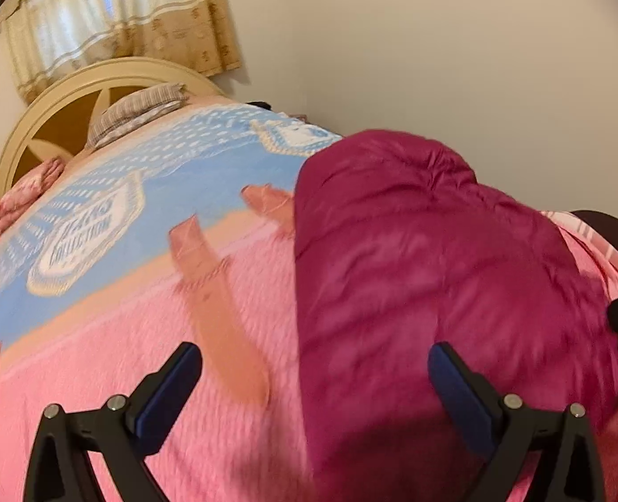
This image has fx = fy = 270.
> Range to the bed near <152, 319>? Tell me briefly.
The bed near <152, 319> lies at roughly 22.4cm from the camera.
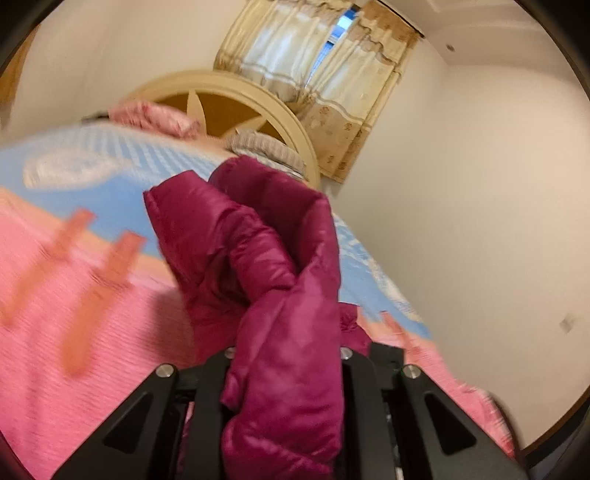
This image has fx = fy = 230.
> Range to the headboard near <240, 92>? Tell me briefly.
The headboard near <240, 92> lies at roughly 136.0cm from the camera.
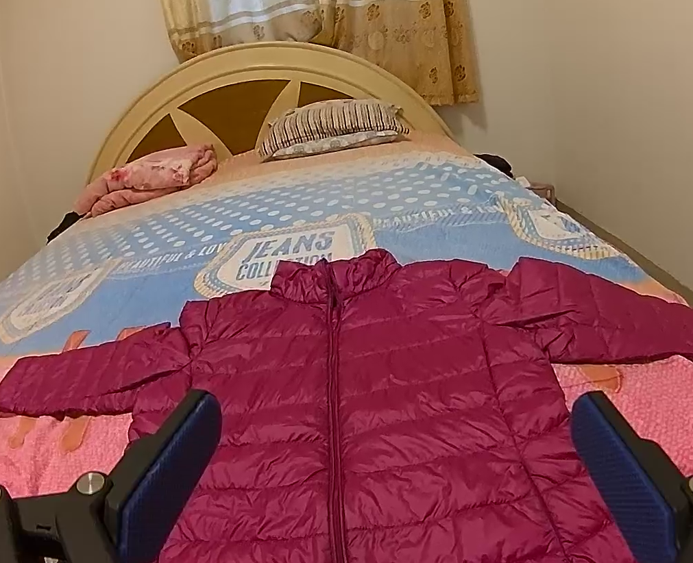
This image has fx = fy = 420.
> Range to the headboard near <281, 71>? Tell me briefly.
The headboard near <281, 71> lies at roughly 175.4cm from the camera.
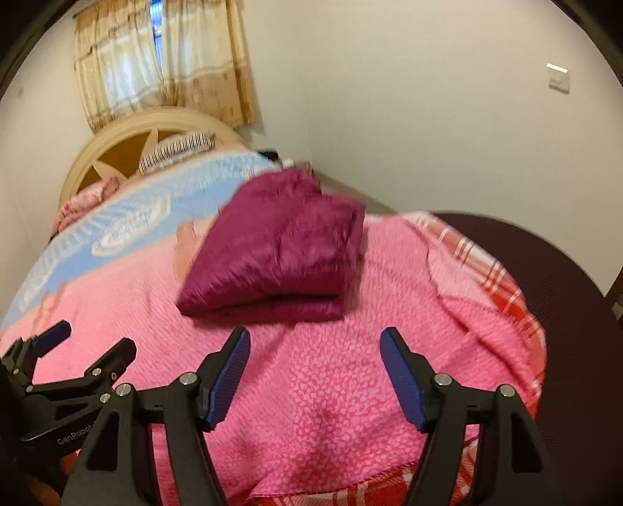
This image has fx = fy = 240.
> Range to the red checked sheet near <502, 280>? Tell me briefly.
The red checked sheet near <502, 280> lies at roughly 24.7cm from the camera.
